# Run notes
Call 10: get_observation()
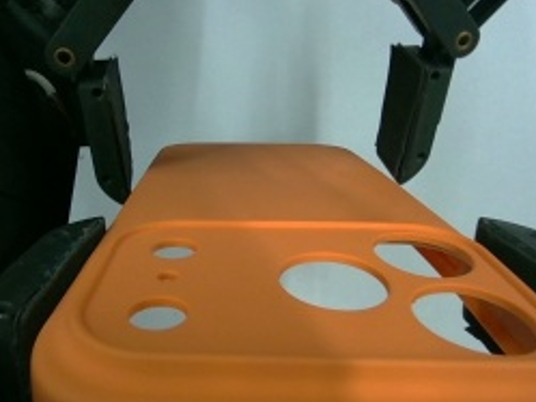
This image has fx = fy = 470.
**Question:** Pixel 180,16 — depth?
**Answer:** Somewhere near 250 mm.

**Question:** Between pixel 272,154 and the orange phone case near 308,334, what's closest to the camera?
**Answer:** The orange phone case near 308,334, by the look of it.

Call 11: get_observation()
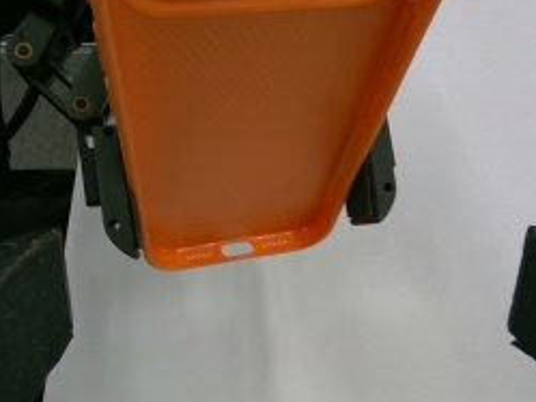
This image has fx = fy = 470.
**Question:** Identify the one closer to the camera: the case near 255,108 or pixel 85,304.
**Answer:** The nearer one is the case near 255,108.

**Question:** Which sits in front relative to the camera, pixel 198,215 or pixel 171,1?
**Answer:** Pixel 171,1, I think.

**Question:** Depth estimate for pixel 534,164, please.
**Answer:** It's about 341 mm away.

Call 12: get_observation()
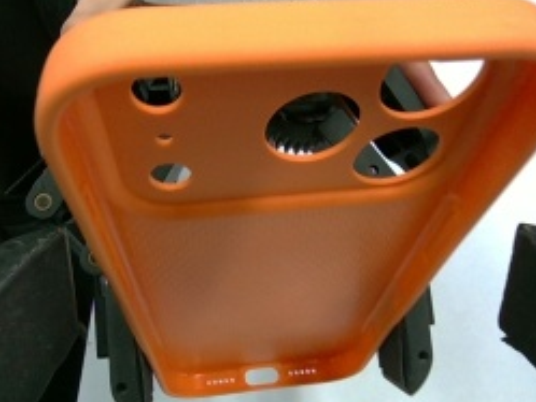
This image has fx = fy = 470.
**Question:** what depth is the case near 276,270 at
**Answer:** It's roughly 109 mm from the lens.

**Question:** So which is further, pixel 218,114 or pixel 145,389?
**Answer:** Pixel 145,389 is more distant.

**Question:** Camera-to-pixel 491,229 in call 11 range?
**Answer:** About 301 mm.

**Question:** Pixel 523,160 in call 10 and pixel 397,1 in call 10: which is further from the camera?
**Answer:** Pixel 523,160 in call 10 is further.

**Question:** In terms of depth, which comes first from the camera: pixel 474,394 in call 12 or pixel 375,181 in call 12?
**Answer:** Pixel 375,181 in call 12.

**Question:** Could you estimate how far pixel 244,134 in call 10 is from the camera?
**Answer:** About 237 mm from the camera.

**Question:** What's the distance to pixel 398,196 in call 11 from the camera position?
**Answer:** Its depth is about 308 mm.

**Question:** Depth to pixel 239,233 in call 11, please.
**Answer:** Its depth is about 176 mm.

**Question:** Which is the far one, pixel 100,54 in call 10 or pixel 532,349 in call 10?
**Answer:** Pixel 100,54 in call 10.

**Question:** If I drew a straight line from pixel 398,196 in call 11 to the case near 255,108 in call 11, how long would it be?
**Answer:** It's about 205 mm.

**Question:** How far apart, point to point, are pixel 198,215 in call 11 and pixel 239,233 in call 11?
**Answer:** 22 mm or so.

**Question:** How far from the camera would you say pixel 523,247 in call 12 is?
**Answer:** Maybe 84 mm.

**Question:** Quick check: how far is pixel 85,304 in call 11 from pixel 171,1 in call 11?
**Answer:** Roughly 189 mm in a straight line.

